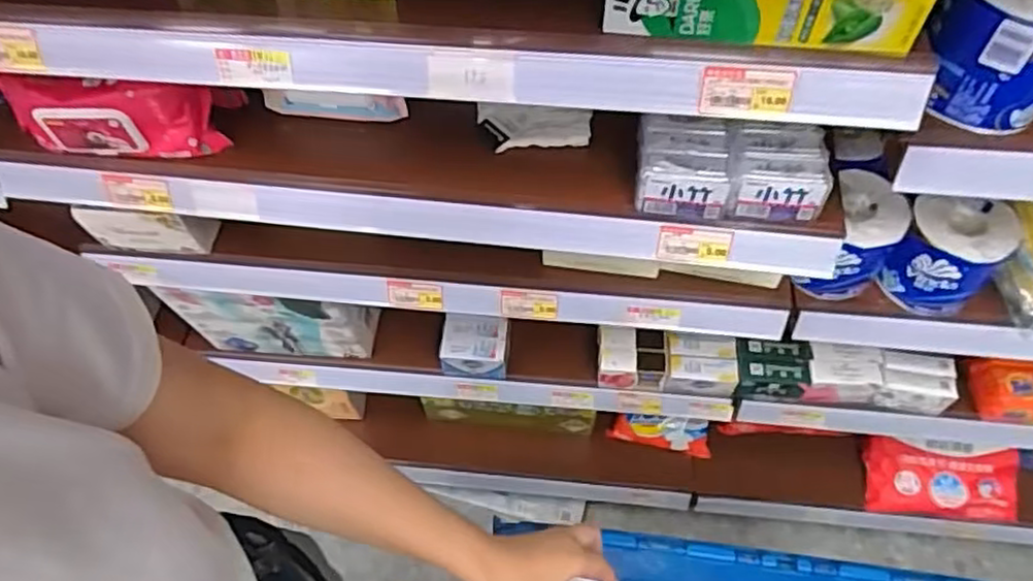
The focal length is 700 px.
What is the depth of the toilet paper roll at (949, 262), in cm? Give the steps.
Endpoints: (889, 256), (1014, 255)
Physical size ≈ 14.0 cm
Apparent size = √((1014 − 889)² + (256 − 255)²) = 125 px
Depth = focal length × physical size / apparent size = 700 × 14.0 / 125 = 78.4 cm
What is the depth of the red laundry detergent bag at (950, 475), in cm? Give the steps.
Endpoints: (863, 473), (1018, 488)
Physical size ≈ 28.3 cm
Apparent size = √((1018 − 863)² + (488 − 473)²) = 156 px
Depth = focal length × physical size / apparent size = 700 × 28.3 / 156 = 127.0 cm
